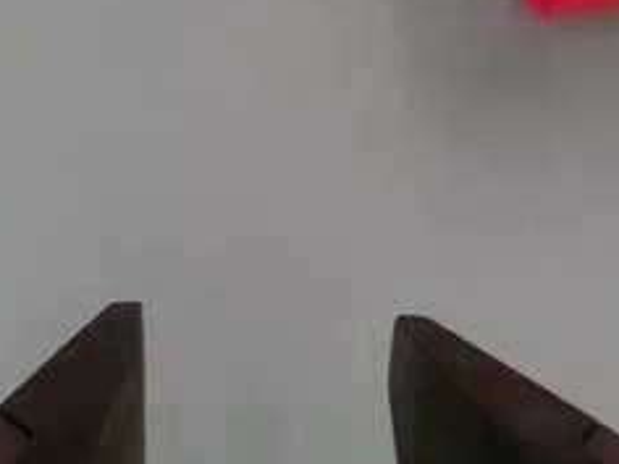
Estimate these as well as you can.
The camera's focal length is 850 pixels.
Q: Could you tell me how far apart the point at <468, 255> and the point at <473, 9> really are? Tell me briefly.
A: About 5.8 centimetres apart.
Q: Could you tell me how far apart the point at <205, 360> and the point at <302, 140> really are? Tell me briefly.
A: About 5.4 centimetres apart.
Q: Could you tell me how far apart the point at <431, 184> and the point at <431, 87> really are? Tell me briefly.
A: About 2.3 centimetres apart.
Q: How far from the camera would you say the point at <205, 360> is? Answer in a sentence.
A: It's about 18.7 centimetres away.
